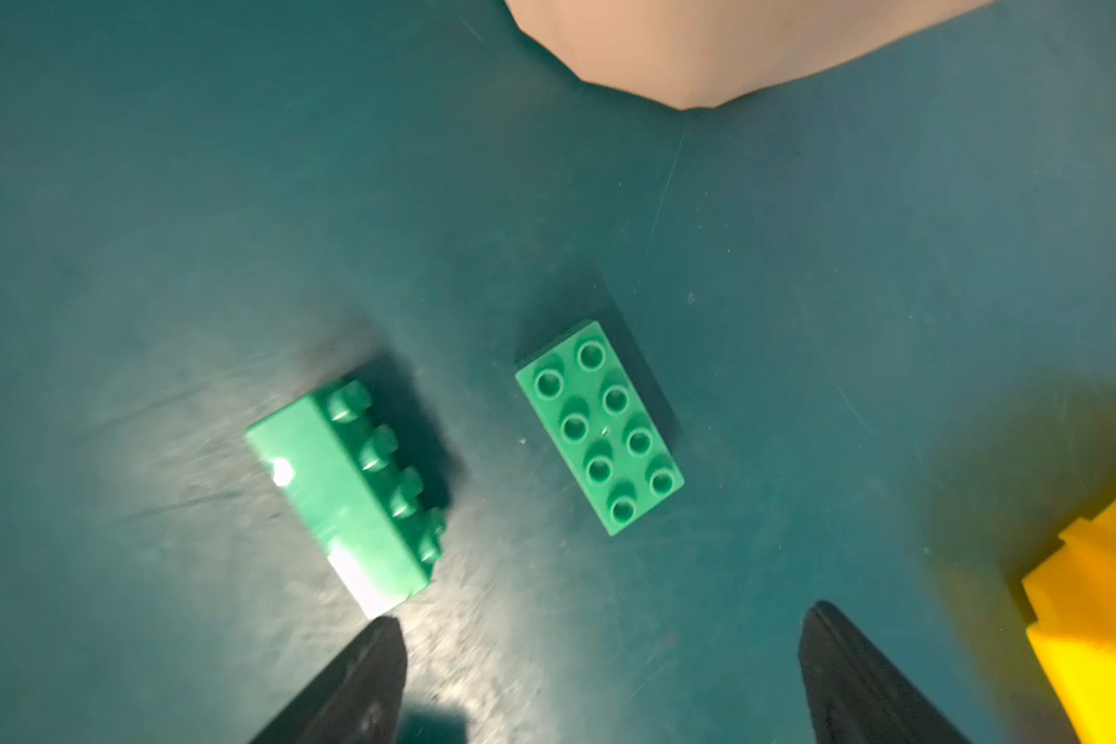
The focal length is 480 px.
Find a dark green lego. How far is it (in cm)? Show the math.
Location: (577, 386)
Edges: (554, 346), (651, 508)
Size in the image = √((651 − 554)² + (508 − 346)²) = 189 px
Real size ≈ 6.4 cm
Distance = focal length × real size / size in the image = 480 × 6.4 / 189 = 16.3 cm
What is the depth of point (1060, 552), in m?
0.23
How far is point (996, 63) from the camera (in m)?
0.20
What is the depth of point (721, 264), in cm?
18.6
